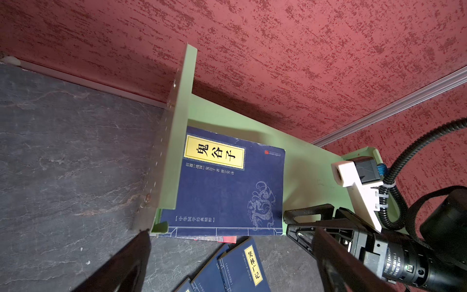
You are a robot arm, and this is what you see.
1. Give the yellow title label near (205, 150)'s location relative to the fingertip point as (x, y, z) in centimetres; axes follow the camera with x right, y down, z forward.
(-3.8, -4.3, 13.7)
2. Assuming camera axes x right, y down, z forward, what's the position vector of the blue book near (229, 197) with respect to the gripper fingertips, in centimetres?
(-0.3, 1.9, 13.6)
